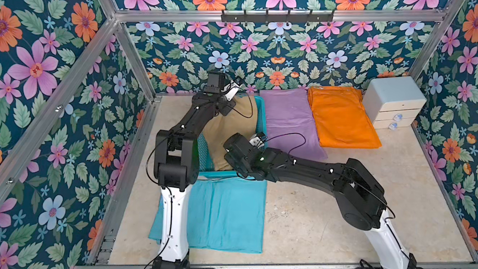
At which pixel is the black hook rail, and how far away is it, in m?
(267, 18), 0.940 m
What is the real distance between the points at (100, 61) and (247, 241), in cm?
78.0
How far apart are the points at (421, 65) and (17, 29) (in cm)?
132.8
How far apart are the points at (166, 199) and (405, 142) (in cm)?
92.6
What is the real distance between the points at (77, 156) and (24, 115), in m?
0.22
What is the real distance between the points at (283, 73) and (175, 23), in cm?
48.8
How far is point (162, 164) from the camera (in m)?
0.62
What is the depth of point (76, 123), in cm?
80.2
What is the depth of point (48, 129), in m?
0.65
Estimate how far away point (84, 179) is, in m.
0.84
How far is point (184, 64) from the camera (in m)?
1.14
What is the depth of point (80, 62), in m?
0.78
